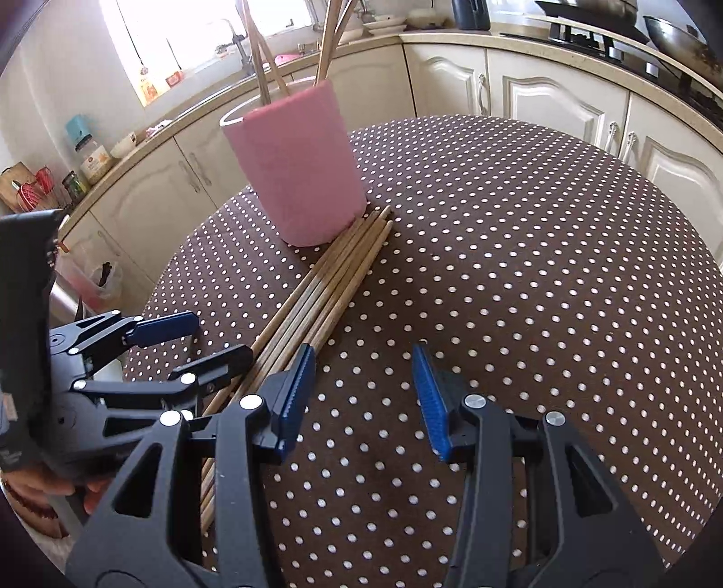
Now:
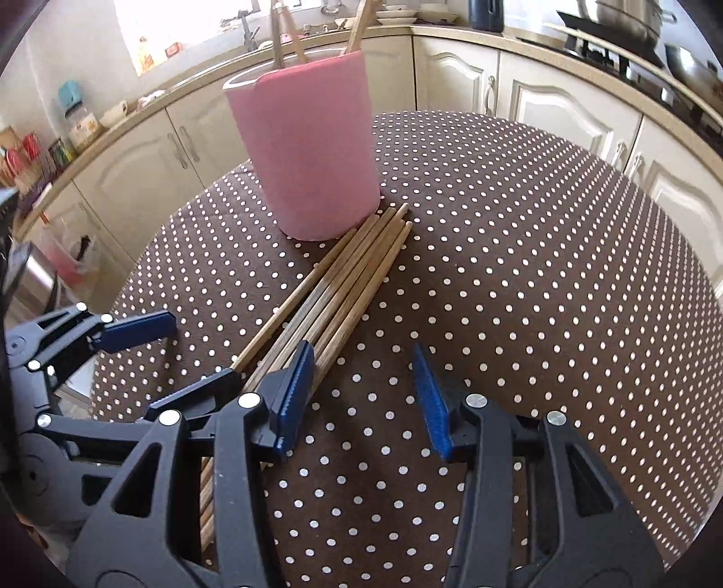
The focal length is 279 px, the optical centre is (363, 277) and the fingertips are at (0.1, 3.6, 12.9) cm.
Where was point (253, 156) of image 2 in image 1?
[252, 180]
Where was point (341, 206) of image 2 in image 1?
[329, 214]
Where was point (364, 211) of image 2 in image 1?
[351, 216]
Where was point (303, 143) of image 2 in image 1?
[292, 165]
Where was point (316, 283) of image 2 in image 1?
[310, 281]
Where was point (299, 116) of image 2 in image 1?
[282, 143]
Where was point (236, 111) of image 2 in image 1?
[233, 144]
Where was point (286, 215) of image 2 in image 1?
[284, 226]
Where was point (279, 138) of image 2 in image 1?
[271, 162]
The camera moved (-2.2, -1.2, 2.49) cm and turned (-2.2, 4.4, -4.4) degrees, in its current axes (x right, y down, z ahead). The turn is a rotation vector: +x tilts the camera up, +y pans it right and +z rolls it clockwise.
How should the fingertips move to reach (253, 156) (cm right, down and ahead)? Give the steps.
In image 1: (252, 180)
Lens distortion: significant, but it mostly cancels in the depth
Without the rotation = (252, 180) rotated by (2.2, -4.4, 4.4) degrees = (233, 155)
Shift in x = 233 - 253 = -20 px
Pixels from centre = 233 - 363 = -130 px
Depth = (focal length * move right - pixels from centre * move ahead) / shift = (279 * (-2.2) - (-130) * 2.49) / (-20) = (-613.8 - (-323.7)) / (-20) = -290.1 / (-20) = 14.5 cm
Right of the camera ≈ -6.5 cm
Down from the camera ≈ -7.2 cm
Offset = (right, down, depth) - fingertips = (-6.5, -7.2, 14.5) - (0.1, 3.6, 12.9) = (-6.6, -10.8, 1.6) cm
Would closing now pinch that exact spot? no
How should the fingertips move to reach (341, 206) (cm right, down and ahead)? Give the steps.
In image 1: (329, 214)
Lens distortion: small
Without the rotation = (329, 214) rotated by (2.2, -4.4, 4.4) degrees = (312, 199)
Shift in x = 312 - 341 = -29 px
Pixels from centre = 312 - 363 = -51 px
Depth = (focal length * move right - pixels from centre * move ahead) / shift = (279 * (-2.2) - (-51) * 2.49) / (-29) = (-613.8 - (-126.99)) / (-29) = -486.81 / (-29) = 16.8 cm
Right of the camera = (x - centre x) * depth / focal length = (341 - 363) * 16.8 / 279 = -1.3 cm
Down from the camera = (y - centre y) * depth / focal length = (206 - 277) * 16.8 / 279 = -4.3 cm
Offset = (right, down, depth) - fingertips = (-1.3, -4.3, 16.8) - (0.1, 3.6, 12.9) = (-1.4, -7.9, 3.9) cm
Would closing now pinch that exact spot? no
